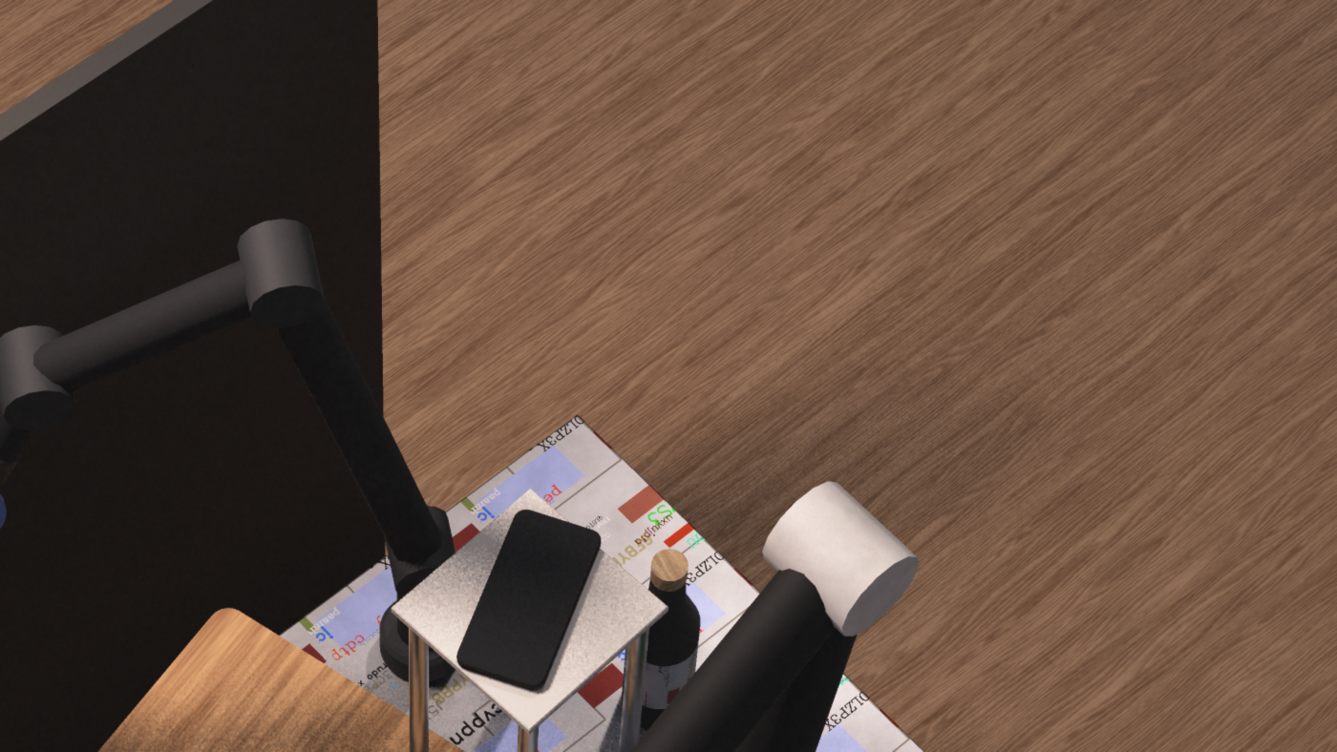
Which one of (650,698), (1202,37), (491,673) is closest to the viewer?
(491,673)

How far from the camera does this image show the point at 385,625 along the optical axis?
12.037ft

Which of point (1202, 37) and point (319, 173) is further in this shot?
point (1202, 37)

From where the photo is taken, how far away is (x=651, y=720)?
365.1 cm

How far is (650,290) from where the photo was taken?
478.2 cm

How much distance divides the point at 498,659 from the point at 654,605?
0.442 ft

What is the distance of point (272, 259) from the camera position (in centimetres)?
314.6

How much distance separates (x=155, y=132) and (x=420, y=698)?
1.688 ft

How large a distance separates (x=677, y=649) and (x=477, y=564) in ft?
0.710

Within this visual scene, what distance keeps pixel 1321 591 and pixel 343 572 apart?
3.431 ft

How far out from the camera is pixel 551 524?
3438 mm

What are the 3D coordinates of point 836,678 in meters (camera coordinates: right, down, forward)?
(0.118, 0.213, 3.055)

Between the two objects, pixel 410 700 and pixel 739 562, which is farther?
pixel 739 562

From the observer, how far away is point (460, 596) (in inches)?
134.17

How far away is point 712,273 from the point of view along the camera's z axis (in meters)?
4.798

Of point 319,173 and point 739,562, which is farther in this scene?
point 739,562

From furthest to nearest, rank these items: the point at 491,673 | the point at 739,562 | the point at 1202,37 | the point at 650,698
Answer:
the point at 1202,37 → the point at 739,562 → the point at 650,698 → the point at 491,673

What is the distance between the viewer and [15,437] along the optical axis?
129.81 inches

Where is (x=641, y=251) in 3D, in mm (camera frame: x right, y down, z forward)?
(-30, -138, 4809)

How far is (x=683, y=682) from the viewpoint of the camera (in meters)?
3.607

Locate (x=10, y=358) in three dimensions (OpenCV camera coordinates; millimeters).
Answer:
(-496, -13, 3266)

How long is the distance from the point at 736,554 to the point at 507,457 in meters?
0.271

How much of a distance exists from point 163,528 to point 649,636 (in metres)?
0.701
